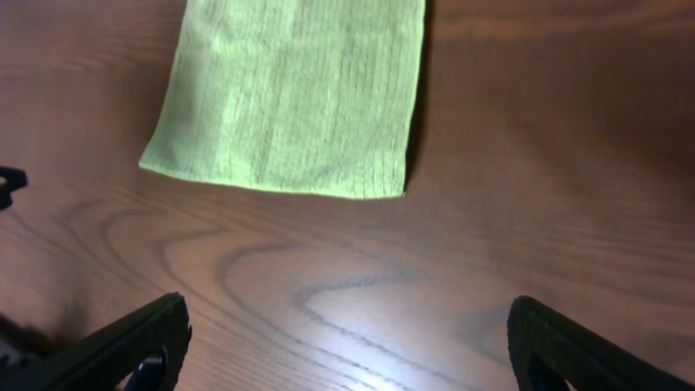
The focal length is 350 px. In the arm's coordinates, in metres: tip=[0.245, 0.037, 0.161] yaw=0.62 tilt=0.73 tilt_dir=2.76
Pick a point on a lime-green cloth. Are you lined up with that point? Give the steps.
Lime-green cloth: at (290, 99)
Where the gripper would land if lowered straight down: (452, 279)
Error right in the picture ~ -0.138 m
Error up in the picture ~ 0.161 m
Picture right, in the arm's axes = (cos(yaw), sin(yaw)) = (cos(0.62), sin(0.62)) = (0.814, 0.581)
Picture up, in the arm's axes = (-sin(yaw), cos(yaw)) = (-0.581, 0.814)
Move = error right * picture right + error up * picture up = -0.138 * (0.814, 0.581) + 0.161 * (-0.581, 0.814) = (-0.206, 0.051) m
Target = tip + move = (0.245, 0.037) + (-0.206, 0.051) = (0.039, 0.088) m
Length of the move = sqrt((-0.206)**2 + 0.051**2) = 0.212 m
Lined up (within 0.02 m)? 0.212 >= 0.02, so no
